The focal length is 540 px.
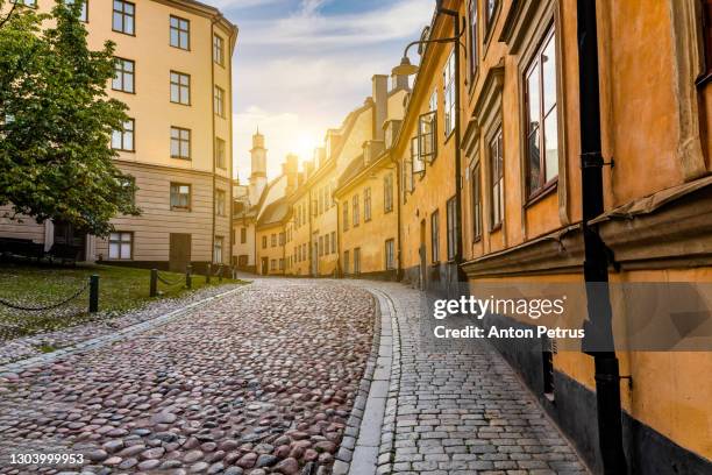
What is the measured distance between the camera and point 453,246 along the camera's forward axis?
44.3ft

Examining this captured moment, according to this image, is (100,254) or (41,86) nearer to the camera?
(41,86)

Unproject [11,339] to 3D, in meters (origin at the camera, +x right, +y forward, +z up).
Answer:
(-5.38, 8.39, -1.59)

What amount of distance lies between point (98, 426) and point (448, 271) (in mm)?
10191

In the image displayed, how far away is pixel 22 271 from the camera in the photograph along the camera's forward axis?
17859 mm

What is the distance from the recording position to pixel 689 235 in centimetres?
240

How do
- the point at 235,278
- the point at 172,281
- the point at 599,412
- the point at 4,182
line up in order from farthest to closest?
the point at 235,278 > the point at 172,281 > the point at 4,182 > the point at 599,412

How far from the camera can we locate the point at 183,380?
6.13 m

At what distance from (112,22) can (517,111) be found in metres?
28.1

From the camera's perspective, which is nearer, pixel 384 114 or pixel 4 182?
pixel 4 182

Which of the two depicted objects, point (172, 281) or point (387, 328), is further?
point (172, 281)

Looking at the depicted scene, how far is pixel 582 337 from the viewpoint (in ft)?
13.0

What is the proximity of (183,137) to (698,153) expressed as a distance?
31.0m

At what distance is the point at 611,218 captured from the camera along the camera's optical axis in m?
3.15

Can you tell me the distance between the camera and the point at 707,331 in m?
2.42

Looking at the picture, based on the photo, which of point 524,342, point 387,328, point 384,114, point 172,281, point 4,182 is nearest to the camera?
point 524,342

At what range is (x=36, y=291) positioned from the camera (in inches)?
545

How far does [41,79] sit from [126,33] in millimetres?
12593

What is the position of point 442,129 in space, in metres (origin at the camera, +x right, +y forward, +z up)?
(2.42, 15.02, 3.01)

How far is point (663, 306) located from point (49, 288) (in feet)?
50.9

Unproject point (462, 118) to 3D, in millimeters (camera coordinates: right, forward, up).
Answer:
(2461, 12430, 2757)

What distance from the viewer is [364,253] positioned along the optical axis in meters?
28.8

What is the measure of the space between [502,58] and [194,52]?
89.4ft
